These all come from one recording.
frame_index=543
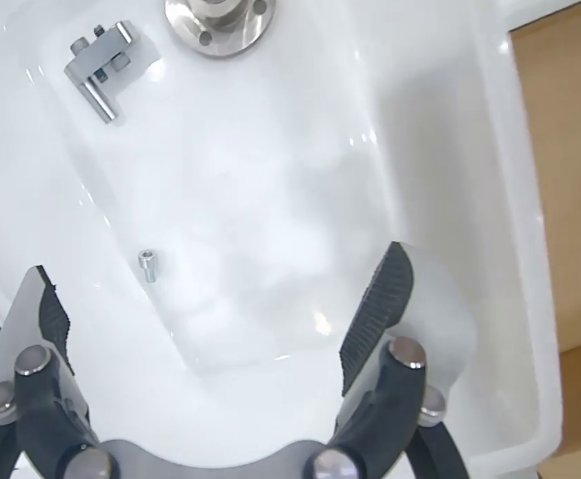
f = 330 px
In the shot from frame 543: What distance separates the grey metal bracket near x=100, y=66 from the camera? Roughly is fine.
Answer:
0.17 meters
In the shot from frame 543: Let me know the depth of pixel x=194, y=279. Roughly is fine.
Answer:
0.22 meters
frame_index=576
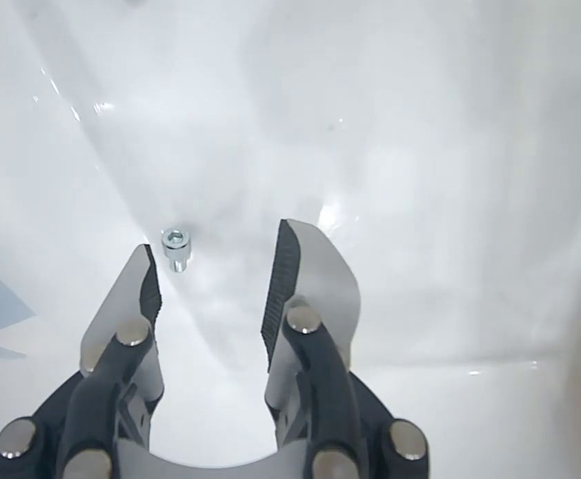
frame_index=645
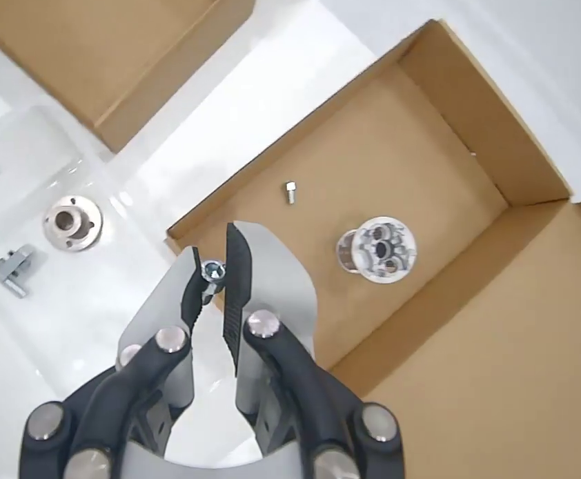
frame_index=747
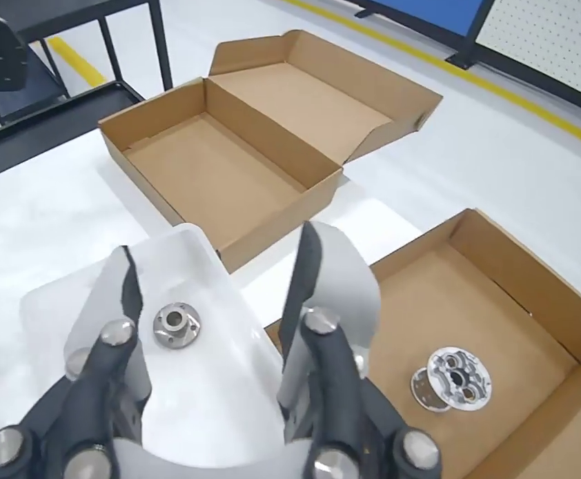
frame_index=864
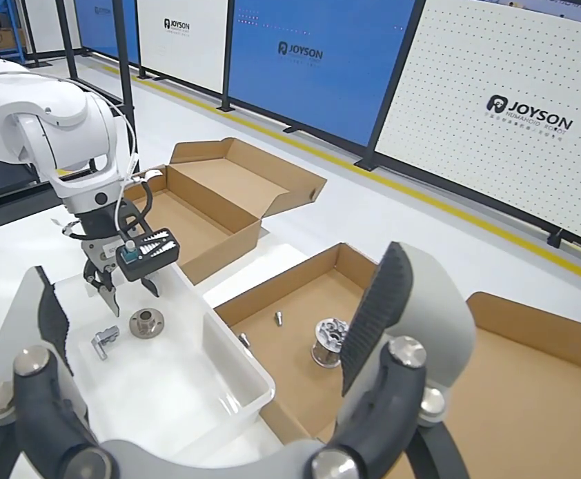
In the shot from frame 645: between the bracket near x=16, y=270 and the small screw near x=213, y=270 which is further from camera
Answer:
the bracket
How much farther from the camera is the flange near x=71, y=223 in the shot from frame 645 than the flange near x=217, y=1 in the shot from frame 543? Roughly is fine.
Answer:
0.13 meters
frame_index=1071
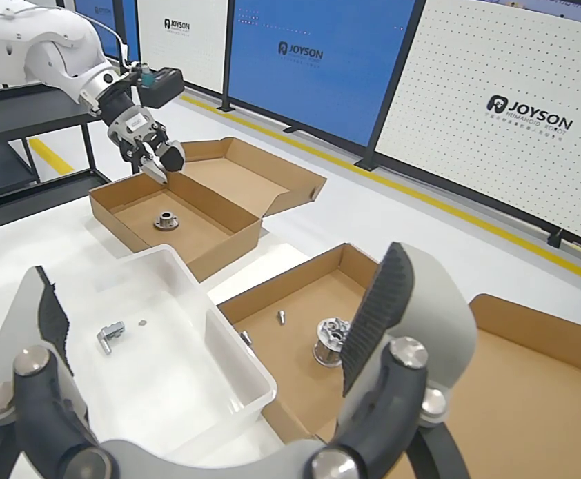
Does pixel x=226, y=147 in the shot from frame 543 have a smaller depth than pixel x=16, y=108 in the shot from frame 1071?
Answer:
yes
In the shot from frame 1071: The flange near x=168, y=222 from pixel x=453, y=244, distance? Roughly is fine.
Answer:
1.49 meters
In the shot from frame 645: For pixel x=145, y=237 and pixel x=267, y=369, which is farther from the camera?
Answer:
pixel x=145, y=237
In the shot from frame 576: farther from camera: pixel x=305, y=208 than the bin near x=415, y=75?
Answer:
yes
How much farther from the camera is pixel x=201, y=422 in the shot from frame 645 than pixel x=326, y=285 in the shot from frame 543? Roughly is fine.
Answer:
0.09 meters
